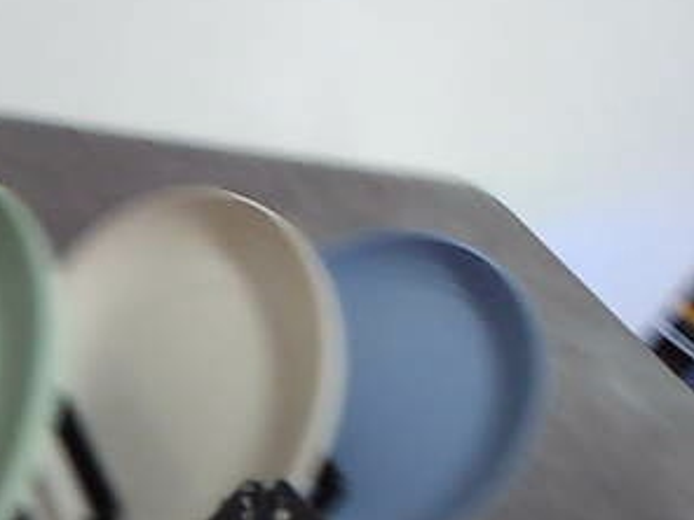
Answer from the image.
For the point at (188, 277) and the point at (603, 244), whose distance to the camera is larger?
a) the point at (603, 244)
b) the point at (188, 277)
a

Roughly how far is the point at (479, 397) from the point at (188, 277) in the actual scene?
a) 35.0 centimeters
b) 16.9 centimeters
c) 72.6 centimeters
b

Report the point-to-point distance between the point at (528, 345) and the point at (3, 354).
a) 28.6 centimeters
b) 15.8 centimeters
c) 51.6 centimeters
a

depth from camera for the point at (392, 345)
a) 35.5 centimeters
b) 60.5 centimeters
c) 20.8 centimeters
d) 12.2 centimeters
b

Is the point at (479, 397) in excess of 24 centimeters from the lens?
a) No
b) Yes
b

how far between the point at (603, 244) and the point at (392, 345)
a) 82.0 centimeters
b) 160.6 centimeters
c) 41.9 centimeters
a

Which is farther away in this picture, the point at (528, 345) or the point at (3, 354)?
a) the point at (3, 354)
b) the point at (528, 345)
b

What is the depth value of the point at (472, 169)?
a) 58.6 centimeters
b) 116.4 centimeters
b

